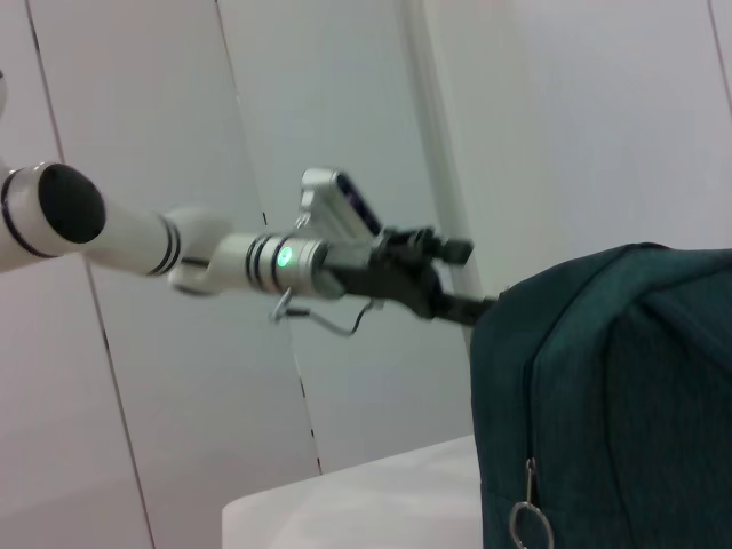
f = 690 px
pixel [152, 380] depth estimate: 4.6ft.
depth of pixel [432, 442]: 4.9ft.
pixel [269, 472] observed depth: 4.8ft.
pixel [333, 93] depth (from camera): 4.5ft.
